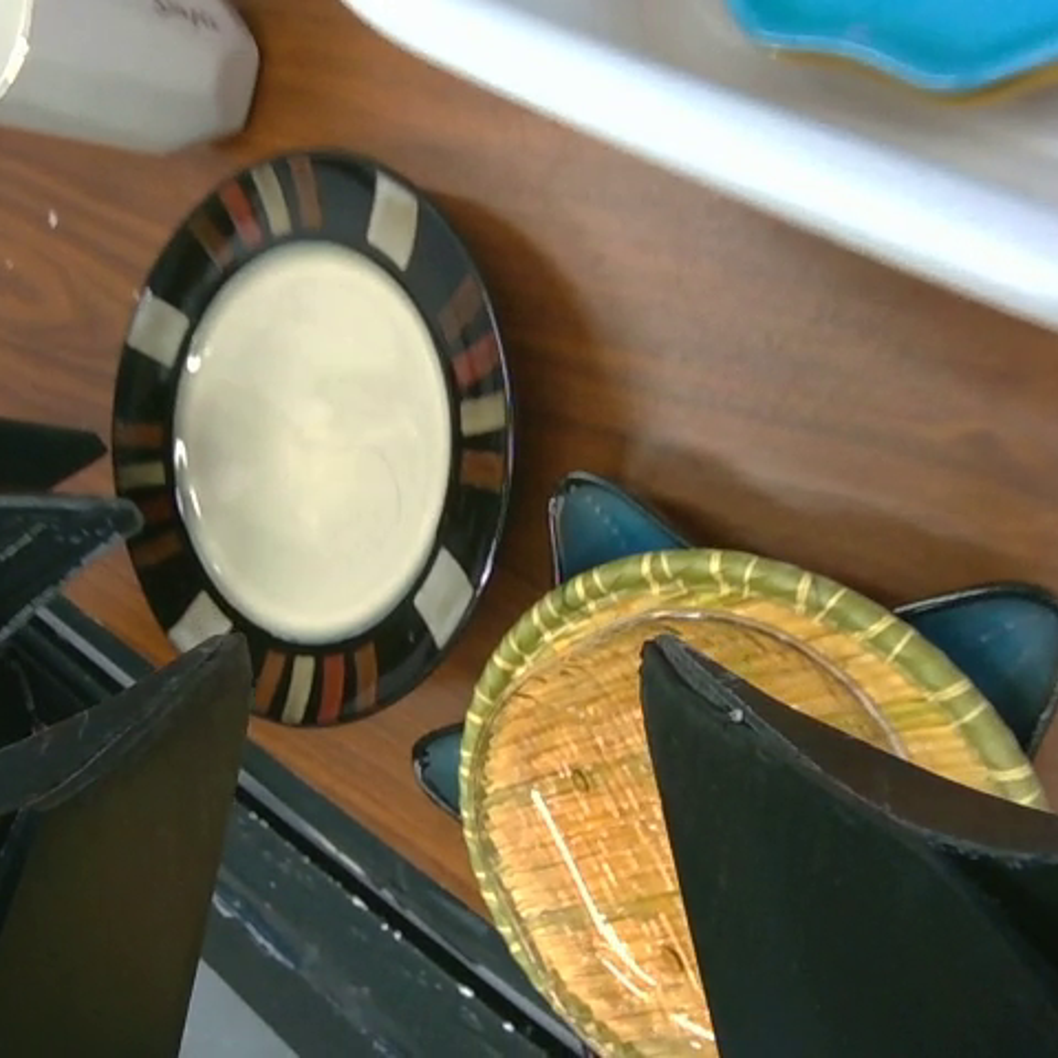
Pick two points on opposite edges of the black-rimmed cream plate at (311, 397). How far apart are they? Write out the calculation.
Real span: about 21.7 cm
Edges: (311, 153), (311, 724)
Span in the image = 724 - 153 = 571 px
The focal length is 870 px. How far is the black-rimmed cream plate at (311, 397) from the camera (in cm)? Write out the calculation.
Depth = focal length * real span / span in the image = 870 * 21.7 / 571 = 33.1 cm
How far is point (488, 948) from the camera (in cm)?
37.9
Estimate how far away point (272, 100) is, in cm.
37.9
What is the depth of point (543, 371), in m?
0.322
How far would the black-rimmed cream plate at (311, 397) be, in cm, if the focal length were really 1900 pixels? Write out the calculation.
Depth = focal length * real span / span in the image = 1900 * 21.7 / 571 = 72.2 cm
